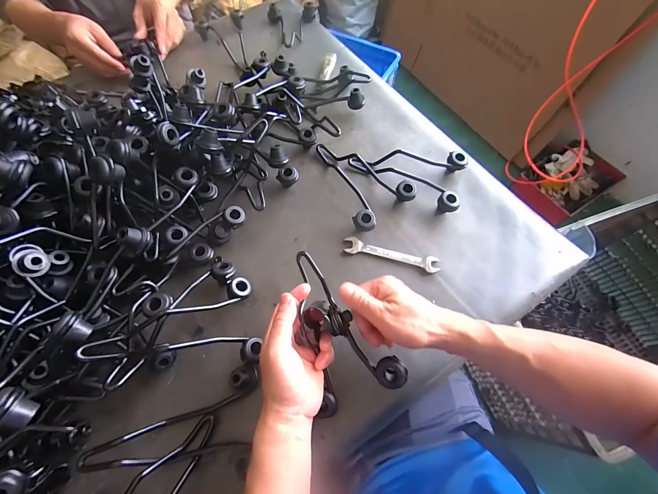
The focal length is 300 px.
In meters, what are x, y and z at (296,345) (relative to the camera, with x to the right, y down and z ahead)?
(-0.037, 0.113, 0.344)

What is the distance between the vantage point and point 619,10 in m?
0.936

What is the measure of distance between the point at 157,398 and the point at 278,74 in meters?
0.603

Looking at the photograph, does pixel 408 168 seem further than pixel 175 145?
Yes

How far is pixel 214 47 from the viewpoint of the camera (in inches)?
27.37

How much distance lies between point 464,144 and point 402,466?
61.24 inches

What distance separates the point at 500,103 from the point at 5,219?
1758 millimetres

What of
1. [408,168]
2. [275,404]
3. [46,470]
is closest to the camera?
[275,404]

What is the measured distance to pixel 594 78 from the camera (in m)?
1.331

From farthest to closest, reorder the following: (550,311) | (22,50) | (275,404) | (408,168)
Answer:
(22,50) → (550,311) → (408,168) → (275,404)

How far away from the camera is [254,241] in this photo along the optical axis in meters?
0.481

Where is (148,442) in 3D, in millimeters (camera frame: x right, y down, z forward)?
(-216, 234, 357)

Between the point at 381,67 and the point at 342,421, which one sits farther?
the point at 381,67

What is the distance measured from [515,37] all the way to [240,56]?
1.227m

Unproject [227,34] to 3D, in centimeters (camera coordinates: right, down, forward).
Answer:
(-24.4, -51.1, 71.7)

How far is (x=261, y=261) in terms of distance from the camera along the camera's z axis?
462mm

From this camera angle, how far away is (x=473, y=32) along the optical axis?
1412 millimetres

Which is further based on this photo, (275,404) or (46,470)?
(46,470)

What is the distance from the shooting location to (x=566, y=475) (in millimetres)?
970

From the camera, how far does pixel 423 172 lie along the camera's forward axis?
532 millimetres

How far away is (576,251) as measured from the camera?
0.448 m

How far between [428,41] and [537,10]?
0.578 metres

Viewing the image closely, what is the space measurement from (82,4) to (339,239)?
942mm
